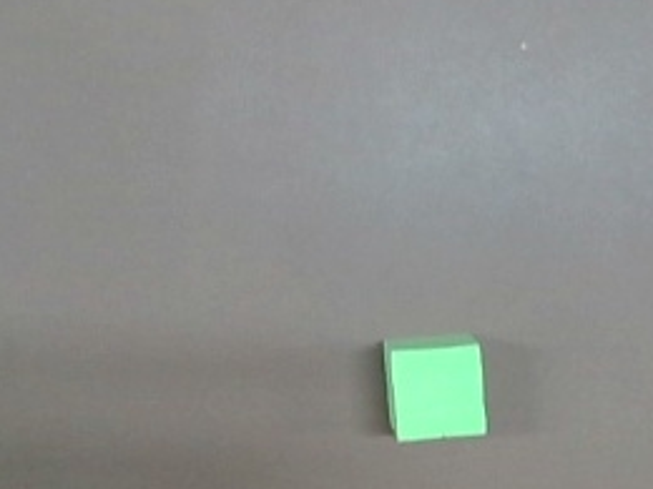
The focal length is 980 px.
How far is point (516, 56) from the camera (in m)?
0.687
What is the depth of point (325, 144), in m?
0.683
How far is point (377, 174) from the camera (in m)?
0.685
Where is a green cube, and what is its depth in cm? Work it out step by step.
Pixel: (438, 389)
Edge pixels: (384, 392), (484, 385)
Size in pixels = sqrt((484 - 384)^2 + (392 - 385)^2) = 100 px
True size: about 6.5 cm
Distance from the camera = focal length * true size / size in pixels = 980 * 6.5 / 100 = 63.7 cm
